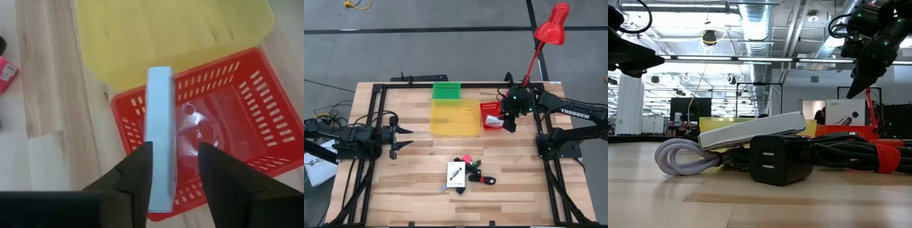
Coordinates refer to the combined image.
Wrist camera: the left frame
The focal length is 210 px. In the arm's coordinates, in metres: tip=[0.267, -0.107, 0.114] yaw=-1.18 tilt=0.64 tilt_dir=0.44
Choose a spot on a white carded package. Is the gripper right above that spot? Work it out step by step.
White carded package: at (160, 135)
Spot straight below the gripper: (177, 149)
Error right in the image ~ -0.009 m
Error up in the image ~ 0.008 m
Image right, in the arm's axes = (cos(yaw), sin(yaw)) = (cos(-1.18), sin(-1.18)) = (0.381, -0.925)
Image up, in the arm's axes = (-sin(yaw), cos(yaw)) = (0.925, 0.381)
Move = error right * image right + error up * image up = -0.009 * (0.381, -0.925) + 0.008 * (0.925, 0.381) = (0.004, 0.011) m
Goal = tip + move = (0.267, -0.107) + (0.004, 0.011) = (0.271, -0.096) m
Length of the move = sqrt(0.004**2 + 0.011**2) = 0.012 m
Lined up (within 0.02 m)? 0.012 < 0.02, so yes
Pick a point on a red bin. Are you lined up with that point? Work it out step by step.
Red bin: at (220, 137)
Spot straight below the gripper: (177, 149)
Error right in the image ~ 0.055 m
Error up in the image ~ 0.027 m
Image right, in the arm's axes = (cos(yaw), sin(yaw)) = (cos(-1.18), sin(-1.18)) = (0.381, -0.925)
Image up, in the arm's axes = (-sin(yaw), cos(yaw)) = (0.925, 0.381)
Move = error right * image right + error up * image up = 0.055 * (0.381, -0.925) + 0.027 * (0.925, 0.381) = (0.046, -0.041) m
Goal = tip + move = (0.267, -0.107) + (0.046, -0.041) = (0.313, -0.148) m
Length of the move = sqrt(0.046**2 + (-0.041)**2) = 0.062 m
Lined up (within 0.02 m)? 0.062 >= 0.02, so no
